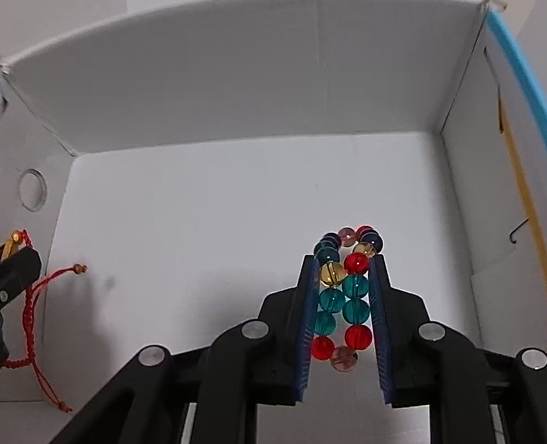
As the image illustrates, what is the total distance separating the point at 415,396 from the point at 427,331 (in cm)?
1.7

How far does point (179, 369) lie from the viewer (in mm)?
75

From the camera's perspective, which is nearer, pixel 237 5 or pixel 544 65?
pixel 237 5

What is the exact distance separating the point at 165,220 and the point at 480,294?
21.5 cm

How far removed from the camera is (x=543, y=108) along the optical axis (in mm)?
96

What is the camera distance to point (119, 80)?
19.5 cm

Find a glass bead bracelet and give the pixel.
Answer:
(345, 297)

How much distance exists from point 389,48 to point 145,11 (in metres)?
0.140

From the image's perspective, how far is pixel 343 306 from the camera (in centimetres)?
11.0

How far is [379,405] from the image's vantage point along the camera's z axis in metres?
0.169

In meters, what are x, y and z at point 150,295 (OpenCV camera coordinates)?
(-0.085, 0.051, 0.218)

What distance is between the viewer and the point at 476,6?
126mm

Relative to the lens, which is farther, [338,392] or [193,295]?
[193,295]

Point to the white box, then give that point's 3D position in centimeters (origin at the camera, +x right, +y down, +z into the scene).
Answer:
(240, 90), at (-2.4, -8.3, 20.4)

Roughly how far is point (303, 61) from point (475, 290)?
0.577 feet

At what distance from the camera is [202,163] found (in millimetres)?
250

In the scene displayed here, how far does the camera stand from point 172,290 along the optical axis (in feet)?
0.711

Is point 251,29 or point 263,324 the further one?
point 251,29

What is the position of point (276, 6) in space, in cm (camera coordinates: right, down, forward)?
(-0.3, -10.7, 14.6)
